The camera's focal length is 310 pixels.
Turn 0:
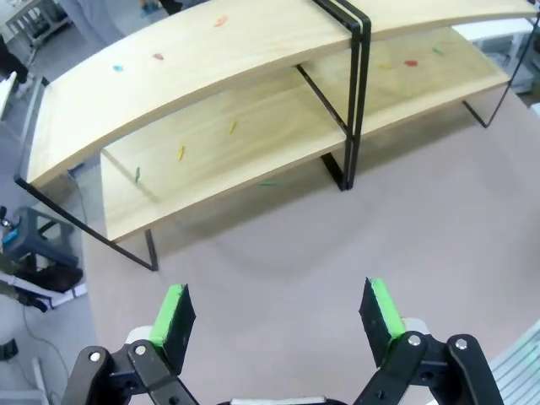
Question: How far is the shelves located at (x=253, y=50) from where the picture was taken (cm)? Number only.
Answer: 29

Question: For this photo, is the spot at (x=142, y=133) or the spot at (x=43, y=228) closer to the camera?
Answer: spot at (x=142, y=133)

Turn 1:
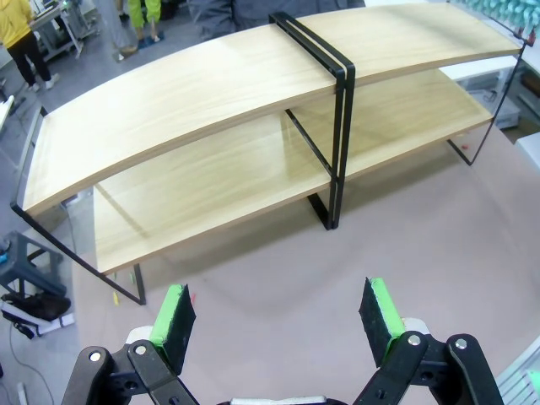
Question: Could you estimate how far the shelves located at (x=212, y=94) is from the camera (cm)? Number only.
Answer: 33

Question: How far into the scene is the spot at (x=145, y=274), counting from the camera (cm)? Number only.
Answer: 60

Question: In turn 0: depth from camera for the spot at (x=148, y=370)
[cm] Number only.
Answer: 8

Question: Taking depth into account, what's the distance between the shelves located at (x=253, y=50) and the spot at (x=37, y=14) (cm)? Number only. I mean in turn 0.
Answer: 441

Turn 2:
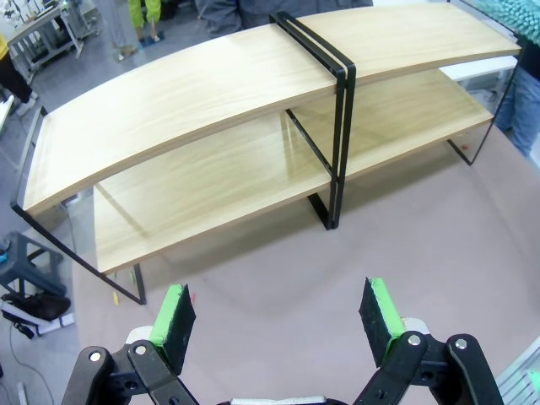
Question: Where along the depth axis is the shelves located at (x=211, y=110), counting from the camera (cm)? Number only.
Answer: 32

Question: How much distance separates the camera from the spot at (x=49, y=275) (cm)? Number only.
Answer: 138

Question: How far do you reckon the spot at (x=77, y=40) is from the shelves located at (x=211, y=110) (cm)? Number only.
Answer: 419

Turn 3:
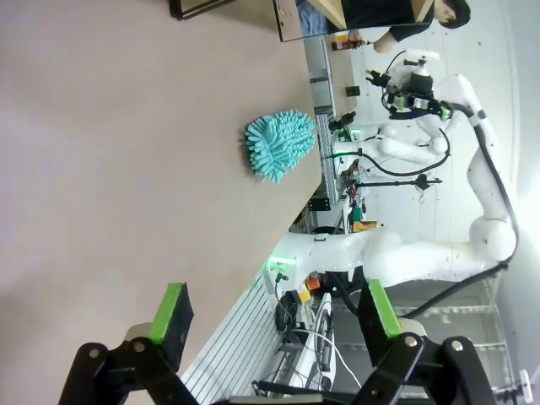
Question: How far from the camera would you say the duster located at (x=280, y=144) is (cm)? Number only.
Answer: 54

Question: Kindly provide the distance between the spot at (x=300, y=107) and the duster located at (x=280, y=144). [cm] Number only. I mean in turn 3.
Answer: 31

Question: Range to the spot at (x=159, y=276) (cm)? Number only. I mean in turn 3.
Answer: 32

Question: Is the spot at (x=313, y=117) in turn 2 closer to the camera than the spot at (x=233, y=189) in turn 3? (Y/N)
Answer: N

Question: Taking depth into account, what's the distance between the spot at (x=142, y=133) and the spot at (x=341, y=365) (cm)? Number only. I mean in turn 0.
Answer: 54

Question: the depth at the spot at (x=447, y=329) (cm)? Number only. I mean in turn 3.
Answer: 366

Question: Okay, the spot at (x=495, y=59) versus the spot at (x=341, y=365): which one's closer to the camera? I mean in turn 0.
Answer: spot at (x=341, y=365)

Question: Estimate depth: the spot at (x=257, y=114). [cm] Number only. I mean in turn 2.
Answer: 32

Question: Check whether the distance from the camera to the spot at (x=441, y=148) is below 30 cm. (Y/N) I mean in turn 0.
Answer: N

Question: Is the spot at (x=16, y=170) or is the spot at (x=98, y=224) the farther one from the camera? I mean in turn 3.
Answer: spot at (x=98, y=224)

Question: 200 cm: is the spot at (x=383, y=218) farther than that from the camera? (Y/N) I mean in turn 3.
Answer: Y

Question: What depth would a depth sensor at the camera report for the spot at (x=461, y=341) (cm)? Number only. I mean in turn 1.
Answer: 9

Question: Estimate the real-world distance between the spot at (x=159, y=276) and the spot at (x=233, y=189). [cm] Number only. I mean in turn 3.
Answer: 20

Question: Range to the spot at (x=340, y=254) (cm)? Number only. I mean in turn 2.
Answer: 57

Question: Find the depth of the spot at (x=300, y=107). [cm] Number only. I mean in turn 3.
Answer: 79

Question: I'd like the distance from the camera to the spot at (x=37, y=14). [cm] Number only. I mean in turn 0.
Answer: 253

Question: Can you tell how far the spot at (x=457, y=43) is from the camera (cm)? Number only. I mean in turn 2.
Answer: 36

